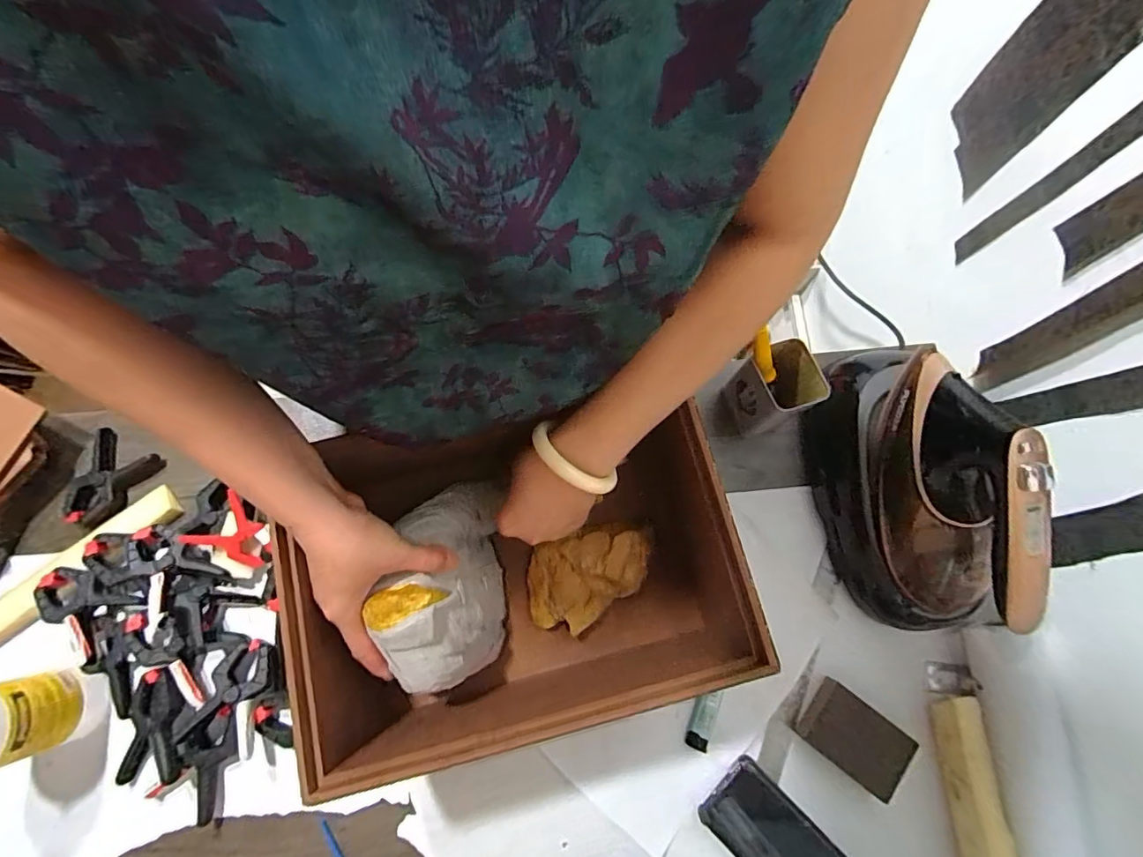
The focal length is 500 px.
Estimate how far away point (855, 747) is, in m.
0.52
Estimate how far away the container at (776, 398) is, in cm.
57.3
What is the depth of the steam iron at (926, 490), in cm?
49.9
